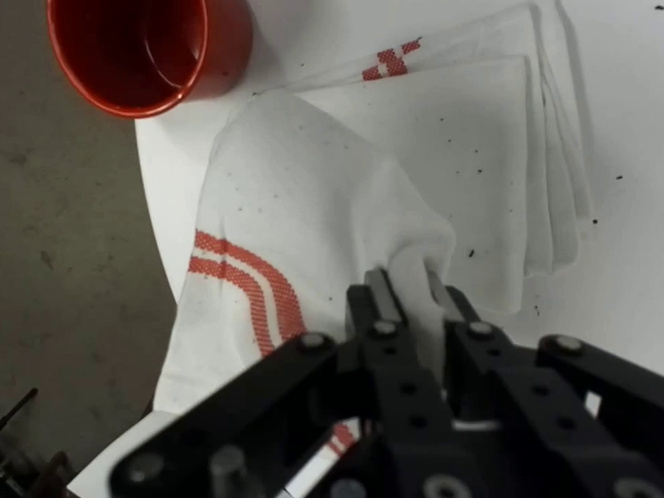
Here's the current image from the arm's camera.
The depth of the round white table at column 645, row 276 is 0.308 m.
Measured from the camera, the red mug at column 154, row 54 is 0.327 m away.
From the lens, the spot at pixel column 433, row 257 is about 0.160 m away.
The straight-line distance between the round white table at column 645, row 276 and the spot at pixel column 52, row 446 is 1.709 m.
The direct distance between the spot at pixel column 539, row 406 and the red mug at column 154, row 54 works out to 0.318 m.
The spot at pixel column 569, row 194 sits 0.302 m from the camera.
